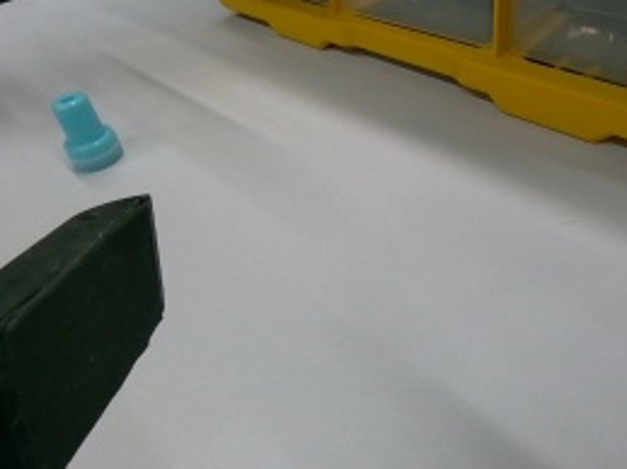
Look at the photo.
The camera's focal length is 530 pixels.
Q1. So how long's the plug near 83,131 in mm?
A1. 39 mm.

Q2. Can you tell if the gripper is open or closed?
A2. Not clear; only one jaw visible

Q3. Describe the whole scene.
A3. A small turquoise piece with a wide base and a narrower top sits on a plain whitish surface at the upper left. Part of a yellow frame with clear panels runs along the upper right, and a dark, blocky gripper finger reaches in from the lower left. Most of the surface between them is empty, with soft shadows across it.

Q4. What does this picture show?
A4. A close view of a pale surface with a small turquoise plastic piece, part of a yellow-framed case, and a dark gripper finger at the left edge.

